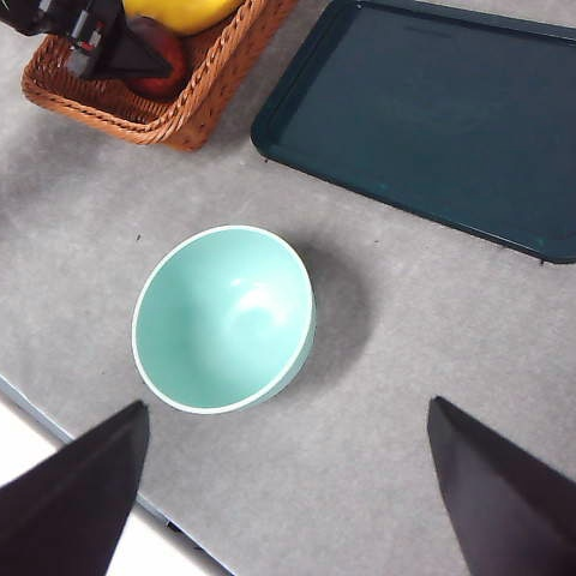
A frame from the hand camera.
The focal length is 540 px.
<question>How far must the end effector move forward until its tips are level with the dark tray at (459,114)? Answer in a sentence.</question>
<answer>The along-axis distance from the fingertips to the dark tray at (459,114) works out to 11.6 in.</answer>
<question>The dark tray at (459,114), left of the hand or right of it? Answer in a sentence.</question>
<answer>To grasp the dark tray at (459,114), the jaws have to slide right.</answer>
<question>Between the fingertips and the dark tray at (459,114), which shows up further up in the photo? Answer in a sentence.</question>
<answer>The dark tray at (459,114) is further up in the photo.</answer>
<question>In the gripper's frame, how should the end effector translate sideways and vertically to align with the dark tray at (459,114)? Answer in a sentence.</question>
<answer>The alignment correction needed for the dark tray at (459,114) in the gripper's own frame is 4.7 in to the right and 1.8 in up.</answer>
